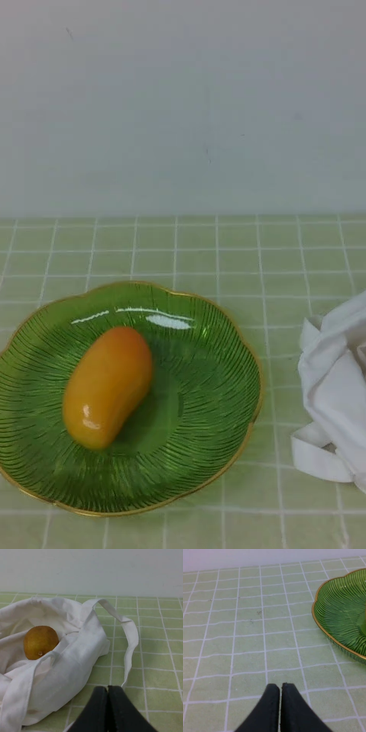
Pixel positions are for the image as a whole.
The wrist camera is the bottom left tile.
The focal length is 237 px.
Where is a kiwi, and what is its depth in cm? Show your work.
Position in the image: (40, 642)
Endpoints: (24, 650), (55, 630)
Size in pixels = sqrt((55 - 24)^2 + (650 - 630)^2) = 37 px
Physical size: about 5.3 cm
Depth = focal length * physical size / size in pixels = 237 * 5.3 / 37 = 33.9 cm
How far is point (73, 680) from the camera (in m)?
0.27
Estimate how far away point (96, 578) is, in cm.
58.6
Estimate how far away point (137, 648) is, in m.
0.43
